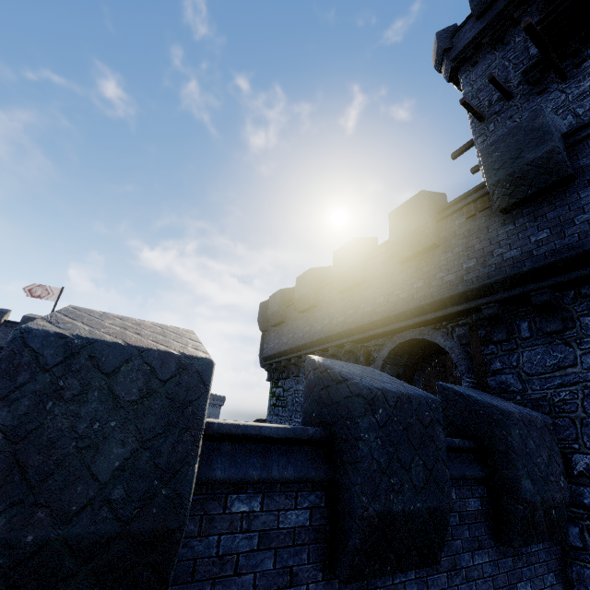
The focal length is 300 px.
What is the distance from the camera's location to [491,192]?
687cm

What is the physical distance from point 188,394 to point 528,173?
25.5 feet

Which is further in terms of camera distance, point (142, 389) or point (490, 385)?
point (490, 385)

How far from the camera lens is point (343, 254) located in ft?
37.6

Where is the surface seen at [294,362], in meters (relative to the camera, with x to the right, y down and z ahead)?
(-0.02, 3.19, 13.88)

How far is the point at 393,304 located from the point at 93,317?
8.12 meters

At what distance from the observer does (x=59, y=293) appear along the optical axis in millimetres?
28406

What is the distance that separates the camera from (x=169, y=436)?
2.17 metres

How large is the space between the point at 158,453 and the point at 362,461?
195 centimetres

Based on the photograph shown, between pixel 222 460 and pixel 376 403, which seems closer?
pixel 222 460

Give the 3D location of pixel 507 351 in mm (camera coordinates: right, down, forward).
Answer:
(4710, 1257, 6539)

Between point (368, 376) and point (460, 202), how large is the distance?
664cm

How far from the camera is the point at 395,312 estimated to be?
8977mm

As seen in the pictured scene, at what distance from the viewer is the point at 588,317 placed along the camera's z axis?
552 cm

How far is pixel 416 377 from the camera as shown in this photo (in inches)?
405

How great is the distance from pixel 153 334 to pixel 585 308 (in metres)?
7.40

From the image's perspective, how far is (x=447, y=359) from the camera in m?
15.6

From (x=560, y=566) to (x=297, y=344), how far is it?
398 inches

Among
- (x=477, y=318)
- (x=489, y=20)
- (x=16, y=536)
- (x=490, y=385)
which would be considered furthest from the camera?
(x=489, y=20)

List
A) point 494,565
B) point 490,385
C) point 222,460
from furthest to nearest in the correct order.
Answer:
point 490,385, point 494,565, point 222,460

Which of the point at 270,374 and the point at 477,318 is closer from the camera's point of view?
the point at 477,318

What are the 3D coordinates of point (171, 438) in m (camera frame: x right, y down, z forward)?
(-0.91, 1.06, 2.18)

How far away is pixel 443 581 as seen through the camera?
11.8 ft
